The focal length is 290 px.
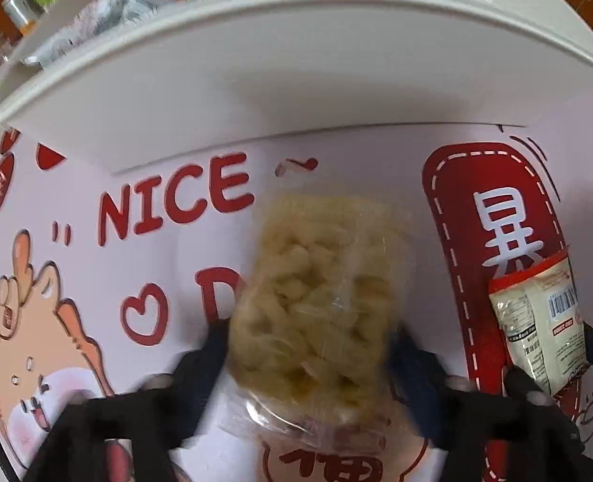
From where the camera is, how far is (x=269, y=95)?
0.307 ft

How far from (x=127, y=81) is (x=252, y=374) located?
0.354ft

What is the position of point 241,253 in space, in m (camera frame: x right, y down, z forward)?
(-0.026, 0.006, 0.136)

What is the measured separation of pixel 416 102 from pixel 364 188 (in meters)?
0.049

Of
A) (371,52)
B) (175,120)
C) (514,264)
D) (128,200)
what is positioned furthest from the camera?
(128,200)

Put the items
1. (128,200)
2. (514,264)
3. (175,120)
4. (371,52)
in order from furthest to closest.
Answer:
(128,200), (514,264), (175,120), (371,52)

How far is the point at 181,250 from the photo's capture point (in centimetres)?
13.8

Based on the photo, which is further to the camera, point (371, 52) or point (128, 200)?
point (128, 200)

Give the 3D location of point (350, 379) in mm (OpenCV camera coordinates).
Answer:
(19, 49, 94)

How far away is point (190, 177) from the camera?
14.5 cm

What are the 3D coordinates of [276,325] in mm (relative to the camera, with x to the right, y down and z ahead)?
(-7, 29, 99)

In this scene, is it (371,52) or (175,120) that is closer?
(371,52)

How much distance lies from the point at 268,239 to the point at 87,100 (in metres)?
0.083

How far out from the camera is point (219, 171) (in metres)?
0.144

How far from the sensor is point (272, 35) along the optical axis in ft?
0.212

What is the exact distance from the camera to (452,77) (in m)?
0.086

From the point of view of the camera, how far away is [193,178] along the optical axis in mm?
144

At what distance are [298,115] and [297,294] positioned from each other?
7.0 centimetres

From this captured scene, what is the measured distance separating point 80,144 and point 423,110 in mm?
148

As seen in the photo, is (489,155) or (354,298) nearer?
(354,298)

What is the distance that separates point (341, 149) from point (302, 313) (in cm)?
8.6

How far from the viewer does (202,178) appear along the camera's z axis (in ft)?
0.472

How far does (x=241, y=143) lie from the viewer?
0.145 meters
